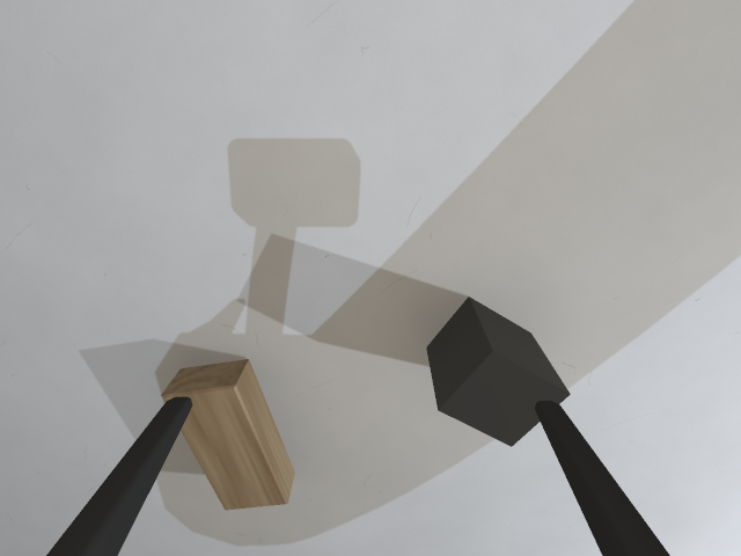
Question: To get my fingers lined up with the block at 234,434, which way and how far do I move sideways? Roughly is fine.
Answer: left by 3 inches

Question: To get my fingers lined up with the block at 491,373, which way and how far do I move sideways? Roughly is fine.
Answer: right by 2 inches

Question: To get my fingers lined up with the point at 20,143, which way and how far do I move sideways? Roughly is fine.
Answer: left by 6 inches

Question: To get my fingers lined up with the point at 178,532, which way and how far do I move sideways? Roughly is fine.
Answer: left by 5 inches

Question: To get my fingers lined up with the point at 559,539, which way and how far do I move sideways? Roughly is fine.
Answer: right by 5 inches

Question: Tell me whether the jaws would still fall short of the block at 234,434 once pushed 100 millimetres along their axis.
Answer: no

